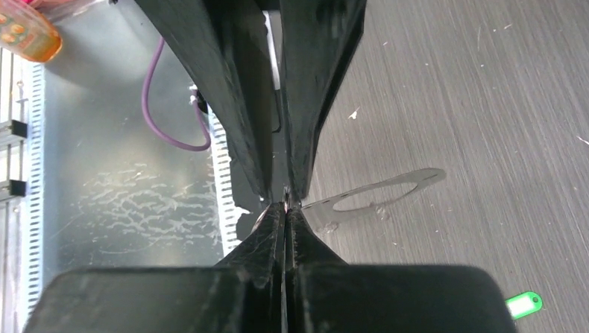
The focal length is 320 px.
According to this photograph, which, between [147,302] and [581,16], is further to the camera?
[581,16]

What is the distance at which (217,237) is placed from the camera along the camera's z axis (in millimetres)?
483

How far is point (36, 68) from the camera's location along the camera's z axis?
25.01 inches

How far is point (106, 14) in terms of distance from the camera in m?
0.625

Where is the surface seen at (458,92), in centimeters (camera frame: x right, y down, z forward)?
(22.9, -10.3, 45.2)

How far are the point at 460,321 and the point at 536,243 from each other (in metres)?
0.468

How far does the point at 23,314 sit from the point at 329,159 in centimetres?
57.5

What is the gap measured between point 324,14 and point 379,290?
0.228ft

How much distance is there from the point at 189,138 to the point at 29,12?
375mm

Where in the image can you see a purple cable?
(145, 103)

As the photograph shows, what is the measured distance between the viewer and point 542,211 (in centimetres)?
40.0

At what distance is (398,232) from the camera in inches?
16.99

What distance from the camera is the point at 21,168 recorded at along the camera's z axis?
0.594 metres

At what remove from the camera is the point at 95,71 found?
603 mm

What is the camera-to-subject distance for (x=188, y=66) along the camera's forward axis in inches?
3.74

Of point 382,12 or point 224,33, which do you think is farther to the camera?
point 382,12

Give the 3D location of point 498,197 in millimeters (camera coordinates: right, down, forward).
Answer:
(263, 41, 414)

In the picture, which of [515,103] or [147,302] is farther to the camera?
[515,103]
